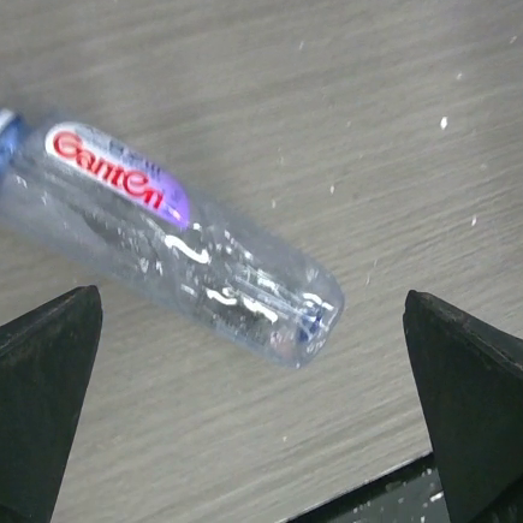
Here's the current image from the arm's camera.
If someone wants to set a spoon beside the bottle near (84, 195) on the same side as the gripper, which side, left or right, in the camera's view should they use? Right
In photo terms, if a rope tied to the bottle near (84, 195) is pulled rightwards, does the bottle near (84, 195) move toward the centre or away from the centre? Toward the centre
